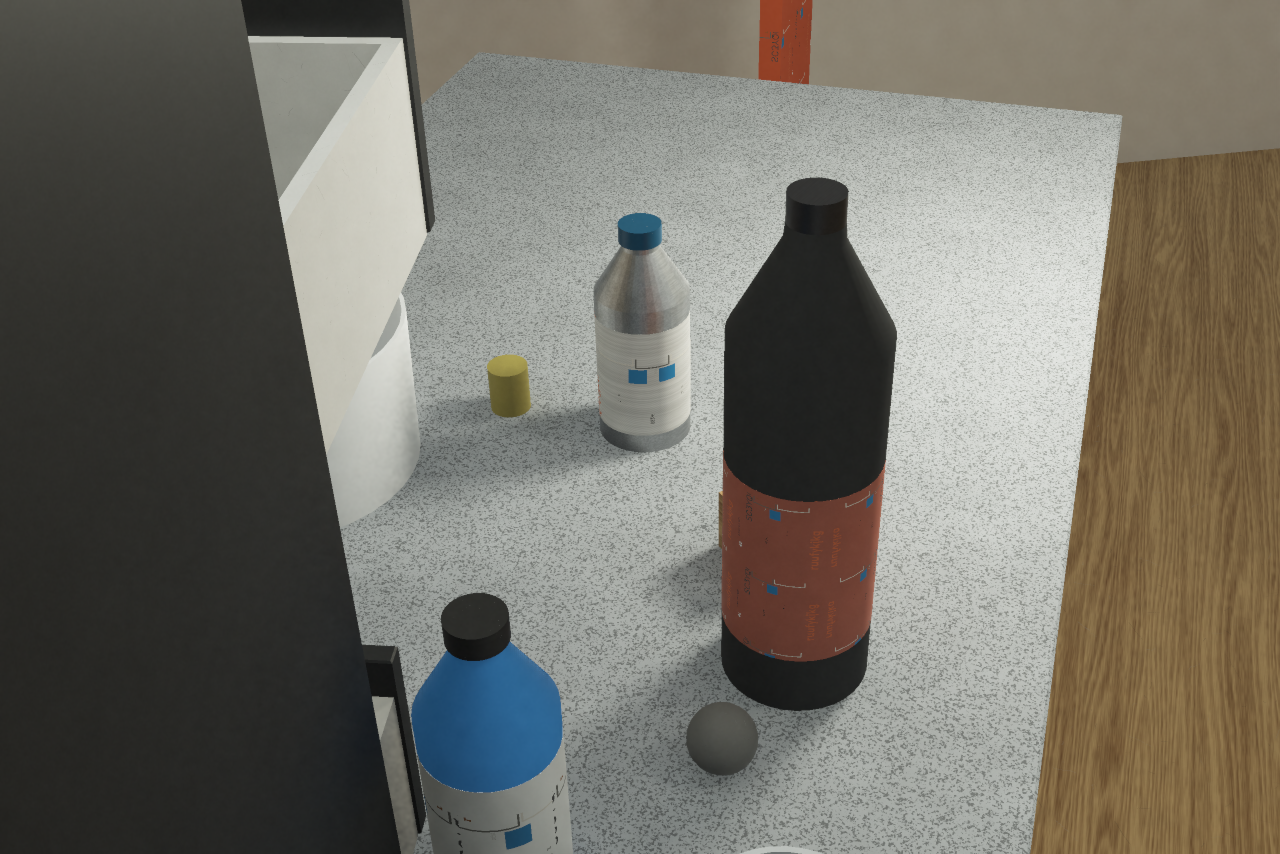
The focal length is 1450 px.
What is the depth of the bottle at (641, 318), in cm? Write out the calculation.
Actual span: about 17.5 cm
Endpoints: (640, 213), (643, 451)
Apparent span = sqrt((643 - 640)^2 + (451 - 213)^2) = 238 px
Depth = focal length * actual span / apparent span = 1450 * 17.5 / 238 = 106.6 cm
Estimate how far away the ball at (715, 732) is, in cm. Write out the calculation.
Actual span: about 3.8 cm
Endpoints: (696, 713), (747, 764)
Apparent span = sqrt((747 - 696)^2 + (764 - 713)^2) = 72 px
Depth = focal length * actual span / apparent span = 1450 * 3.8 / 72 = 76.5 cm
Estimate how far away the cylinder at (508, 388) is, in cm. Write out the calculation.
Actual span: about 4.6 cm
Endpoints: (506, 355), (511, 416)
Apparent span = sqrt((511 - 506)^2 + (416 - 355)^2) = 61 px
Depth = focal length * actual span / apparent span = 1450 * 4.6 / 61 = 109.3 cm
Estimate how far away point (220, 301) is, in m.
0.441
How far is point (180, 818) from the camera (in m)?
0.425
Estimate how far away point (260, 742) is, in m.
0.490
